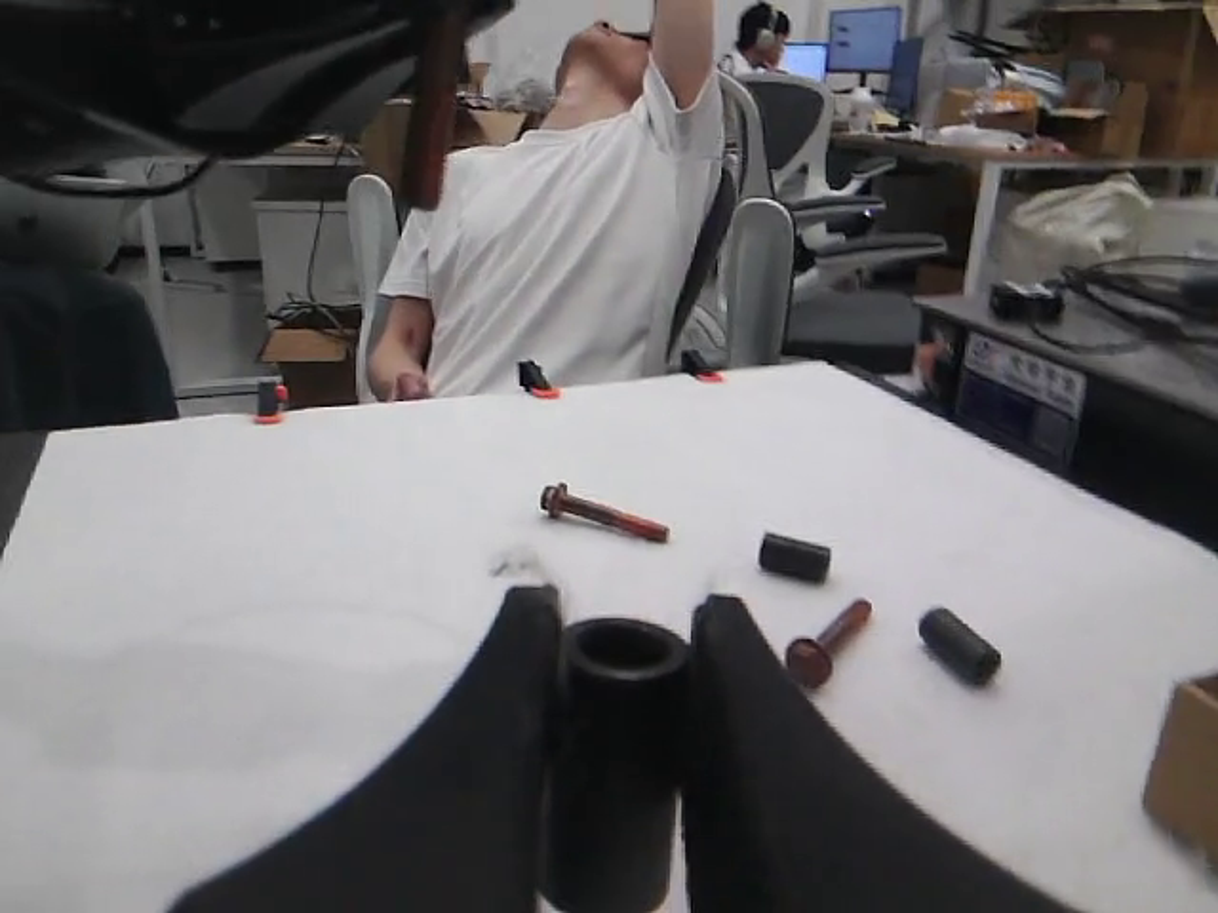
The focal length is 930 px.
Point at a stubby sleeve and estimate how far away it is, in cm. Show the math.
Pixel: (794, 556)
Endpoints: (761, 549), (828, 568)
Apparent size = √((828 − 761)² + (568 − 549)²) = 70 px
Real size ≈ 3.4 cm
Depth = focal length × real size / apparent size = 930 × 3.4 / 70 = 45.2 cm
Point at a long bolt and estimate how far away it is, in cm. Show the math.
Pixel: (604, 510)
Endpoints: (541, 496), (666, 527)
Apparent size = √((666 − 541)² + (527 − 496)²) = 129 px
Real size ≈ 7.2 cm
Depth = focal length × real size / apparent size = 930 × 7.2 / 129 = 51.9 cm
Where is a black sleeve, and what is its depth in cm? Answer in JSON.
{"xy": [619, 761], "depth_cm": 10.7}
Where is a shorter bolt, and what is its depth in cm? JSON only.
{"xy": [828, 643], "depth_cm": 39.2}
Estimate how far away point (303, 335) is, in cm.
230.2
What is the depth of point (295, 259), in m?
2.640
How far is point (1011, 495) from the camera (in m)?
0.565
